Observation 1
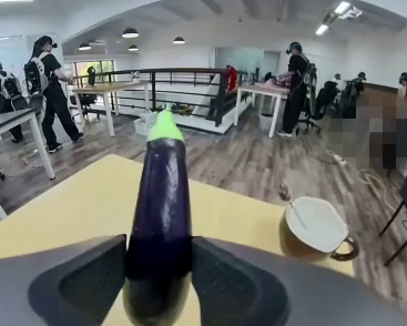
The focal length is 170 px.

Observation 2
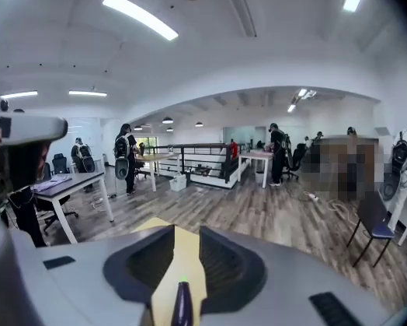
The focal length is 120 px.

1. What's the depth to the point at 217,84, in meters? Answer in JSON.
{"result_m": 2.56}
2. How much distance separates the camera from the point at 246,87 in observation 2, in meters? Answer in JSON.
{"result_m": 2.28}
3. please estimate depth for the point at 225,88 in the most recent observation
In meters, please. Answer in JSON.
{"result_m": 2.48}
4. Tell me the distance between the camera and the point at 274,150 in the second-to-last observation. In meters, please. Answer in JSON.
{"result_m": 2.58}
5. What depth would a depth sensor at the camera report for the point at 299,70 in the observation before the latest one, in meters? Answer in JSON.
{"result_m": 2.51}
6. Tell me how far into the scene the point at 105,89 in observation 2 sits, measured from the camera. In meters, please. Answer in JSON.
{"result_m": 3.48}
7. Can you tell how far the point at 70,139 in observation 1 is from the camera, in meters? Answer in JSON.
{"result_m": 2.28}
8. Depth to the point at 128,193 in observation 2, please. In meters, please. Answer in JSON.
{"result_m": 2.45}
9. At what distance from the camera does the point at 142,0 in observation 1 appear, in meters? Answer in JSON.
{"result_m": 2.13}
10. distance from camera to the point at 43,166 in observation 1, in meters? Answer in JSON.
{"result_m": 1.54}
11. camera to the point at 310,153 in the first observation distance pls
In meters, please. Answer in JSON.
{"result_m": 2.64}
